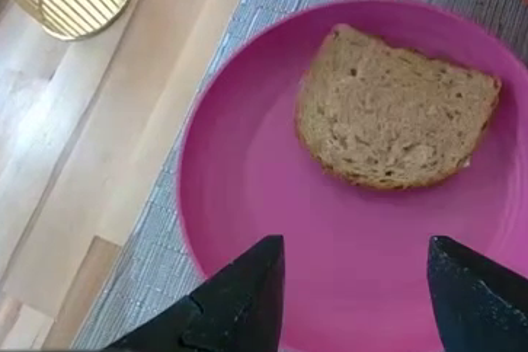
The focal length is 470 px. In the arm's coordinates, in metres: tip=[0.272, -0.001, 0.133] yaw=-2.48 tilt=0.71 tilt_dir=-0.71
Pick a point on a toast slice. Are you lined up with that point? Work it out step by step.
Toast slice: at (396, 106)
Where the gripper would land if it went straight down: (380, 300)
Offset right in the picture ≈ 0.013 m
Offset up in the picture ≈ 0.096 m
Picture right, in the arm's axes = (cos(yaw), sin(yaw)) = (cos(-2.48), sin(-2.48)) = (-0.789, -0.614)
Picture up, in the arm's axes = (-sin(yaw), cos(yaw)) = (0.614, -0.789)
Move = offset right * picture right + offset up * picture up = 0.013 * (-0.789, -0.614) + 0.096 * (0.614, -0.789) = (0.049, -0.084) m
Target = tip + move = (0.272, -0.001) + (0.049, -0.084) = (0.321, -0.085) m
Length of the move = sqrt(0.049^2 + (-0.084)^2) = 0.097 m
Lined up (within 0.02 m)? 0.097 >= 0.02, so no
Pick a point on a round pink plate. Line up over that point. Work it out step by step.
Round pink plate: at (237, 221)
Where the gripper would land if it went straight down: (380, 300)
Offset right in the picture ≈ -0.075 m
Offset up in the picture ≈ 0.042 m
Picture right, in the arm's axes = (cos(yaw), sin(yaw)) = (cos(-2.48), sin(-2.48)) = (-0.789, -0.614)
Picture up, in the arm's axes = (-sin(yaw), cos(yaw)) = (0.614, -0.789)
Move = offset right * picture right + offset up * picture up = -0.075 * (-0.789, -0.614) + 0.042 * (0.614, -0.789) = (0.085, 0.013) m
Target = tip + move = (0.272, -0.001) + (0.085, 0.013) = (0.357, 0.012) m
Length of the move = sqrt(0.085^2 + 0.013^2) = 0.086 m
Lined up already (within 0.02 m)? 0.086 >= 0.02, so no
